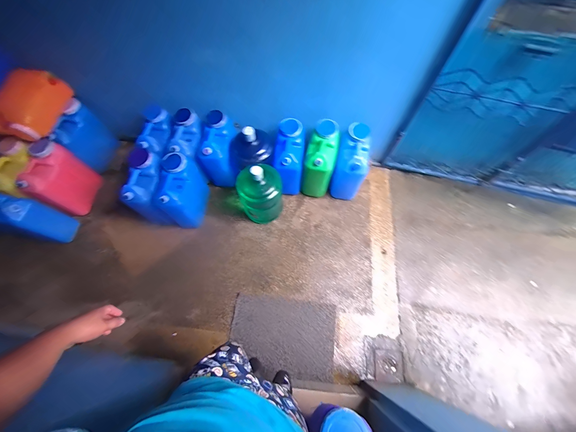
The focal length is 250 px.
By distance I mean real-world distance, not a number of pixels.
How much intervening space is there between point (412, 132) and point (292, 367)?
1.539 metres

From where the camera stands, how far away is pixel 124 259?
5.234ft

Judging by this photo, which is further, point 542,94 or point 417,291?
point 417,291

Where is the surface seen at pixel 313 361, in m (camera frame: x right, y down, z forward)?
(0.143, 0.797, 1.350)

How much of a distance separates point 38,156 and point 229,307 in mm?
1409

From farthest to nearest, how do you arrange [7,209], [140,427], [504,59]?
1. [7,209]
2. [504,59]
3. [140,427]

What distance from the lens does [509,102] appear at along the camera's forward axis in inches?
47.37

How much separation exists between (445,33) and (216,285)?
5.852ft

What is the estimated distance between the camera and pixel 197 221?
1678 millimetres

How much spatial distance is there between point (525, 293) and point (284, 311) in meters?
1.542

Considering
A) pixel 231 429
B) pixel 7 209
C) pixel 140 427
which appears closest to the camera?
pixel 140 427

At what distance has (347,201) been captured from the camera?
5.740 ft

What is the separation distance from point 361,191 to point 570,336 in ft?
4.798

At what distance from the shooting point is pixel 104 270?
5.369ft

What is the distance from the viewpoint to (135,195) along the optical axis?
4.513ft

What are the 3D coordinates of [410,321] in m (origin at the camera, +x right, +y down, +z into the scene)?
(0.719, 0.620, 1.442)

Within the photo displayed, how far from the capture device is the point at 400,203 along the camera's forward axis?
172.3 cm

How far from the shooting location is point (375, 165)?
72.23 inches

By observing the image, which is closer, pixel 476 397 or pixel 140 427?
pixel 140 427

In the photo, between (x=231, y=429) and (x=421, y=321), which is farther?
(x=421, y=321)

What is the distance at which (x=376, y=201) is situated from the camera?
1723 mm

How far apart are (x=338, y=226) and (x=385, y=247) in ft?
1.107

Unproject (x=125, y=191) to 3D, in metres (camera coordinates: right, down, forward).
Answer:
(-0.907, -0.138, 1.371)
